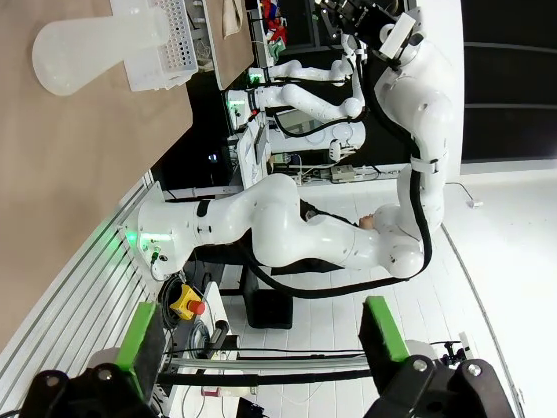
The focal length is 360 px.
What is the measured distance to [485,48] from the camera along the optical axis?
392.0cm

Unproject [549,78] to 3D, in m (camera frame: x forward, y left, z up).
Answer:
(3.995, -4.002, 1.897)

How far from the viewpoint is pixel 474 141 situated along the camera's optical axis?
14.959 ft

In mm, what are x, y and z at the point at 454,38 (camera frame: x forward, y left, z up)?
(3759, -2191, 2091)

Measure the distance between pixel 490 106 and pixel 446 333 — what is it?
131.52 inches

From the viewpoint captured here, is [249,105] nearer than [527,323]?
Yes

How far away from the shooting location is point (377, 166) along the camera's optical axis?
16.281 feet

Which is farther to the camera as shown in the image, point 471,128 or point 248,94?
point 471,128

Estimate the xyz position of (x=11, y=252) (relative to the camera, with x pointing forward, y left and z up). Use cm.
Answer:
(30.8, 28.3, -4.7)

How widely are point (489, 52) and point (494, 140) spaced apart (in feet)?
4.183

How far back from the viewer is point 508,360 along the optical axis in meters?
2.238

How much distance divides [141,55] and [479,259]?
3.586m

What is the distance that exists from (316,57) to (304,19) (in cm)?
51.8

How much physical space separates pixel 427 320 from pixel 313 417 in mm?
1254

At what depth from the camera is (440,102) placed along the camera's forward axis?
1.852ft

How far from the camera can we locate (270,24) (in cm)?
356.4

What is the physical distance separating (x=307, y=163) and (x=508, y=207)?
2714 mm

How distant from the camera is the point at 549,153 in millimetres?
4536

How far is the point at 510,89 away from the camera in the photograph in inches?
163.27

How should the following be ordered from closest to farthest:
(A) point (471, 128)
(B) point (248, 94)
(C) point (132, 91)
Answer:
1. (C) point (132, 91)
2. (B) point (248, 94)
3. (A) point (471, 128)

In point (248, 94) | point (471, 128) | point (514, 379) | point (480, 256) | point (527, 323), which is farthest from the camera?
point (471, 128)

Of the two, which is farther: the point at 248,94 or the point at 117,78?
the point at 248,94

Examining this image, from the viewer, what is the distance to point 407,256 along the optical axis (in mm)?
773
